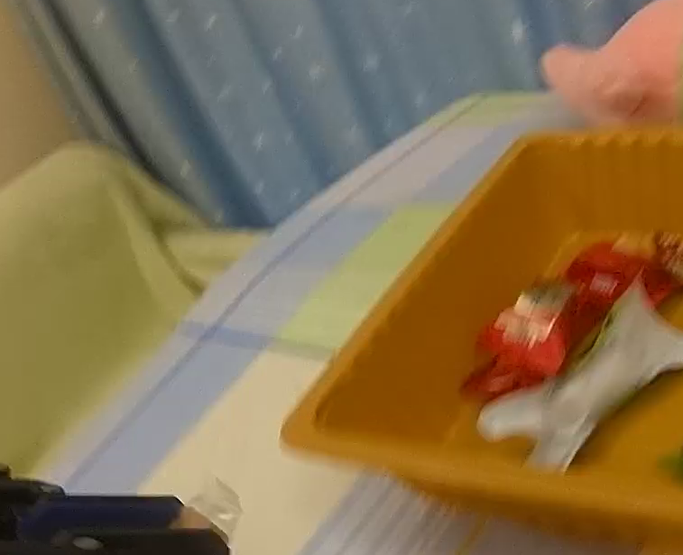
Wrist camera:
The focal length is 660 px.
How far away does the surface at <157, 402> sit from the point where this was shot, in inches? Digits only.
19
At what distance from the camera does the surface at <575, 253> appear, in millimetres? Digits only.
404
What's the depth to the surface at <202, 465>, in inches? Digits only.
15
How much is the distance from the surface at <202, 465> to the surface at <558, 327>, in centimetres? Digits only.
22
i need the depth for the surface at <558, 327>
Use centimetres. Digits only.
31
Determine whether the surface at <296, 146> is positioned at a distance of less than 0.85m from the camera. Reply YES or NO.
NO
